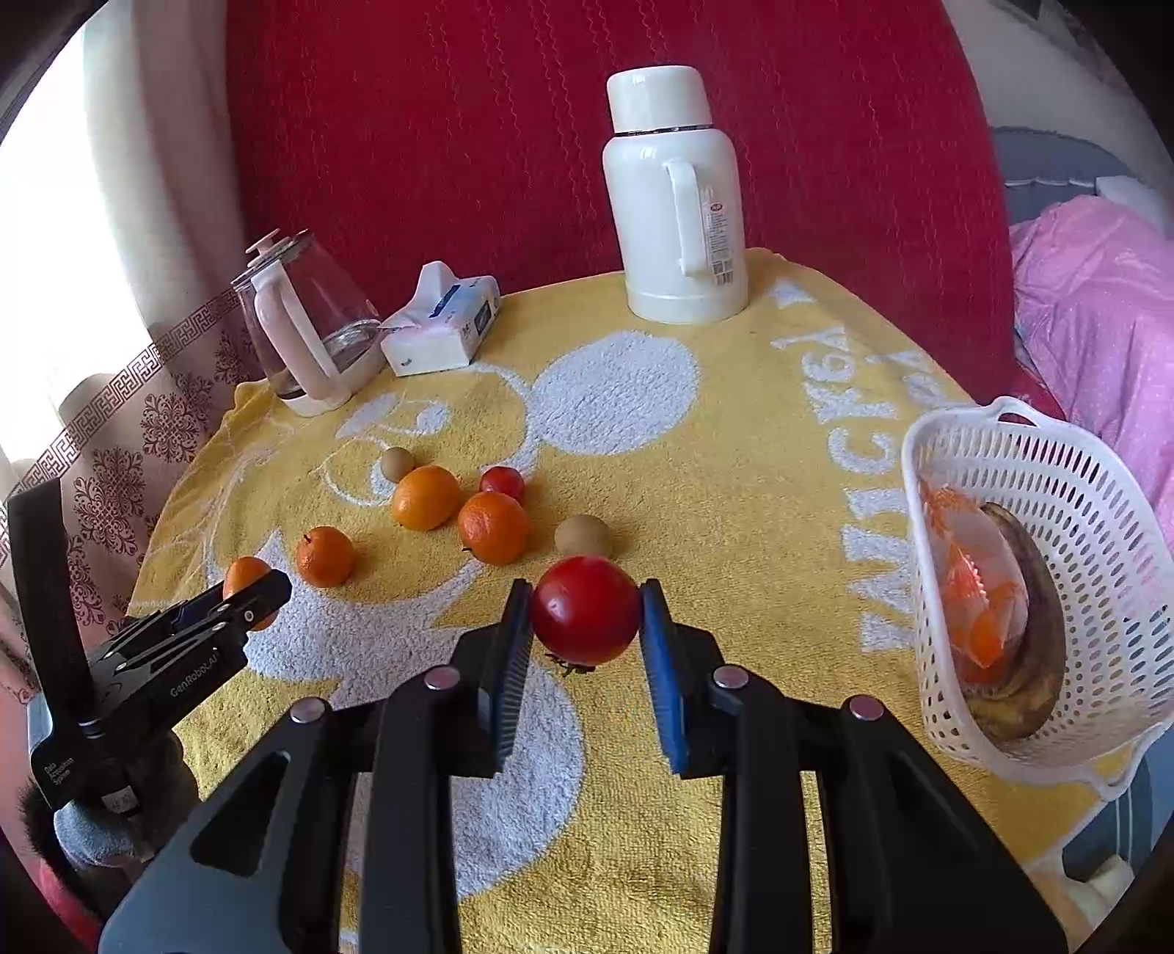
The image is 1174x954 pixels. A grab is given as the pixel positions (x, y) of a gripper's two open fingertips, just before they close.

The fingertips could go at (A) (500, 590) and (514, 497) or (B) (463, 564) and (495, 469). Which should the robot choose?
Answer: A

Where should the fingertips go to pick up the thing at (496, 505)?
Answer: [[449, 542], [557, 534]]

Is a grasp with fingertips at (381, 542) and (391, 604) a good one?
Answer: No

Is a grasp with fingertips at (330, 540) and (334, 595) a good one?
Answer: Yes

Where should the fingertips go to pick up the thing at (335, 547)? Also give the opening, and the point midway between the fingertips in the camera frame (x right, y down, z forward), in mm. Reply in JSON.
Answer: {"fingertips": [[291, 578], [376, 553]], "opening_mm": 74, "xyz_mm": [-163, 56, 258]}

